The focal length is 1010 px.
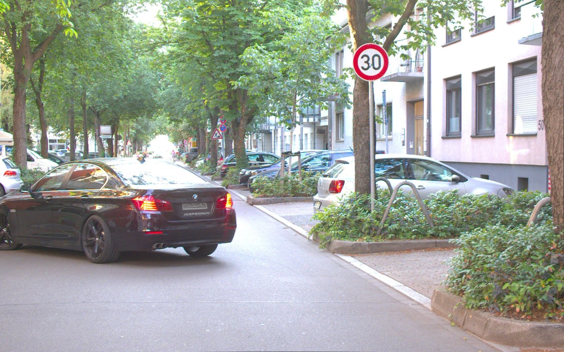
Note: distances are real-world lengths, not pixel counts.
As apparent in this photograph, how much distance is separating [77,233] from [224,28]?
27.7m

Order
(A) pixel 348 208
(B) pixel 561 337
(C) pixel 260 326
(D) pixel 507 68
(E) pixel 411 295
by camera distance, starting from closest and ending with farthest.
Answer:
(B) pixel 561 337 → (C) pixel 260 326 → (E) pixel 411 295 → (A) pixel 348 208 → (D) pixel 507 68

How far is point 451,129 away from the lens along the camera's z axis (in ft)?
110

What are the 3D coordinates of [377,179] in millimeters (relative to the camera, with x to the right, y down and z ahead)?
(1598, 112, 16533)

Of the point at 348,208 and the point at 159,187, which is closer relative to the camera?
the point at 159,187

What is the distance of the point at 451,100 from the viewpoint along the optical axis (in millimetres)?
33349

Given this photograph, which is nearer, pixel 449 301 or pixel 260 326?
pixel 260 326

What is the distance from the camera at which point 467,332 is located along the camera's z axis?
342 inches

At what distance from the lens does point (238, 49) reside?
132ft

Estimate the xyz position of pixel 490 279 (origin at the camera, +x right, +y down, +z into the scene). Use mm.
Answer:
(1824, 924, 8734)

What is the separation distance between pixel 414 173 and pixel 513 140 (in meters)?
9.49

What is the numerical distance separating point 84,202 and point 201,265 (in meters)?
1.94

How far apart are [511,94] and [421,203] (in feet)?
33.6

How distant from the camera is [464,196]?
1728 cm

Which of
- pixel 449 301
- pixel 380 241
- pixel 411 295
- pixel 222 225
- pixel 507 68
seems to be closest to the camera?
pixel 449 301

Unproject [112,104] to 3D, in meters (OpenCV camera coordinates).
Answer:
(-12.68, -5.11, 76.09)

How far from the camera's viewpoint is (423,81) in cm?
3750

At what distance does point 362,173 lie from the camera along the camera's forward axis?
18.6 meters

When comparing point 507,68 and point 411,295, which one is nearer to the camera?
point 411,295

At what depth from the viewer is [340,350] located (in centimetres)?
775

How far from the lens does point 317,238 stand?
17655 mm

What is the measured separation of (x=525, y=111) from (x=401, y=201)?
1221 cm

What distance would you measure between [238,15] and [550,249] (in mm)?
32655
